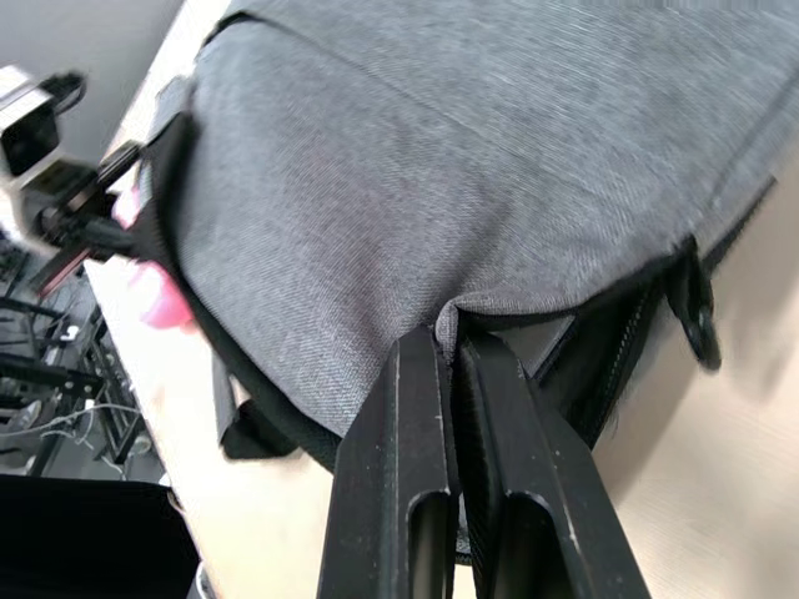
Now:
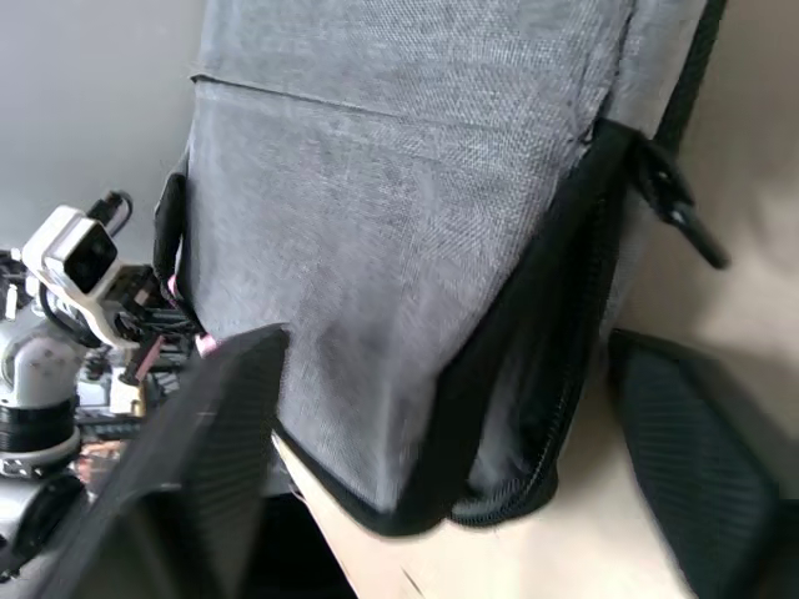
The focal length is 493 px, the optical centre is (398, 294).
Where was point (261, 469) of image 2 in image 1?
on the gripper
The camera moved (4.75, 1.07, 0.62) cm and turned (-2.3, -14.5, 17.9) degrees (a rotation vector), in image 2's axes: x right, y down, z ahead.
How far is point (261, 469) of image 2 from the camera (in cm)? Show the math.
In image 1: it moves with the camera, so can't triangulate
Depth by eye: about 7.9 cm
